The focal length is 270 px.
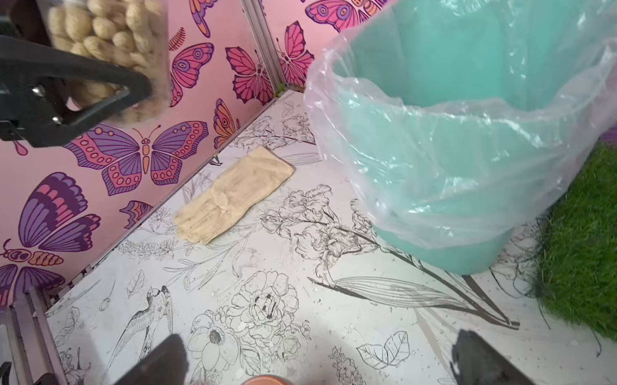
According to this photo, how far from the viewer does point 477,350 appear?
81 millimetres

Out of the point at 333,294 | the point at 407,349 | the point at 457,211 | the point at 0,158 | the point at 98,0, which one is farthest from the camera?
the point at 0,158

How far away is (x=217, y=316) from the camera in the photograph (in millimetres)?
433

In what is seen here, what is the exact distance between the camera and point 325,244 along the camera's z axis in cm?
45.7

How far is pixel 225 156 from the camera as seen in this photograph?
0.679 meters

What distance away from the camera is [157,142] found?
0.661 meters

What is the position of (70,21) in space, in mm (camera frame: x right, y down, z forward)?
(-149, -100, 179)

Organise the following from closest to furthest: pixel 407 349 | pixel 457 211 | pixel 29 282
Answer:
1. pixel 457 211
2. pixel 407 349
3. pixel 29 282

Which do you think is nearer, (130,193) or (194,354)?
(194,354)

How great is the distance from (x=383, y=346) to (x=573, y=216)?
0.293 metres

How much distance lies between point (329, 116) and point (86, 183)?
1.923 feet

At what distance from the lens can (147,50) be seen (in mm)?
199

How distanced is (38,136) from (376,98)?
0.792 ft

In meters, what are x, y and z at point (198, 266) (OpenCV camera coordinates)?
(-0.195, 0.123, 0.502)

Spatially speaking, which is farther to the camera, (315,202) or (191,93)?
(191,93)

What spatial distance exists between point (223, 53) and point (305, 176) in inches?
15.21

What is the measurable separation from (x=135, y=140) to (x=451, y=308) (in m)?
0.676

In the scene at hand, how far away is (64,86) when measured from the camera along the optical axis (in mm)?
196

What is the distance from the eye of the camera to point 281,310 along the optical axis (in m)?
0.410

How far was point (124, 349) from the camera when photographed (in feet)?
1.461

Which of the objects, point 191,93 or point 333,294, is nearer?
point 333,294

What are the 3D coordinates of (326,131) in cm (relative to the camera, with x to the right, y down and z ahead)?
(1.6, -5.1, 24.2)

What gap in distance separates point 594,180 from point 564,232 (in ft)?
0.260
